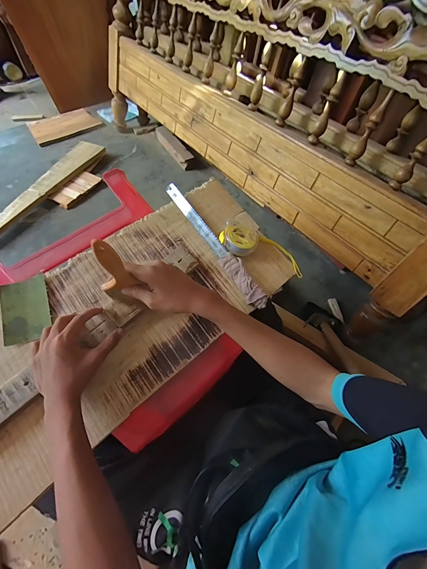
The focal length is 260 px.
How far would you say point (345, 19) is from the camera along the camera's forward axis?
522mm

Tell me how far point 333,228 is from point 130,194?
471 millimetres

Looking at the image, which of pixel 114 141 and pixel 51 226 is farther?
pixel 114 141

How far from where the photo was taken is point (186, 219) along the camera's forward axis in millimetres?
520

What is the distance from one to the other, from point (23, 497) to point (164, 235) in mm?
423

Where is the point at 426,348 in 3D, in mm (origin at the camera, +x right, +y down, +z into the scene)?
(587, 178, 716)

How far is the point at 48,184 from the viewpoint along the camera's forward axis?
3.349 ft

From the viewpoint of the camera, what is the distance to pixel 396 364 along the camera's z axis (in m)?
0.688

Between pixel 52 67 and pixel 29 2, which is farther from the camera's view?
pixel 52 67

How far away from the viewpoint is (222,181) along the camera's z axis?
3.548ft

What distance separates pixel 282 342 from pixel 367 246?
1.245ft

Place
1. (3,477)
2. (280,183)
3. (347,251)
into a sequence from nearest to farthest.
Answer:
(3,477) < (347,251) < (280,183)

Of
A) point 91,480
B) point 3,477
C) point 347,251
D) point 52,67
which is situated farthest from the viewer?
point 52,67

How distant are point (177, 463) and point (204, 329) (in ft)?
0.736

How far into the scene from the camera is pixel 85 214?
0.997 m

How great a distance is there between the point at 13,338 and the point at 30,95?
2408mm

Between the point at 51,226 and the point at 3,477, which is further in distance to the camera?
the point at 51,226

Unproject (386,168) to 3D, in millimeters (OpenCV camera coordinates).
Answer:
(388, -260, 588)

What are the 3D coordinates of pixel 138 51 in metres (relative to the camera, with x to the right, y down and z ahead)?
(-0.280, -0.876, 0.999)

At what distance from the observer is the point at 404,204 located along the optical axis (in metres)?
0.510

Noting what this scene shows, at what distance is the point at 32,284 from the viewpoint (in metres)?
0.424

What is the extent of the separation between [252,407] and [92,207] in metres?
0.929

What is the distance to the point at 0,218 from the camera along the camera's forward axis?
0.926 m
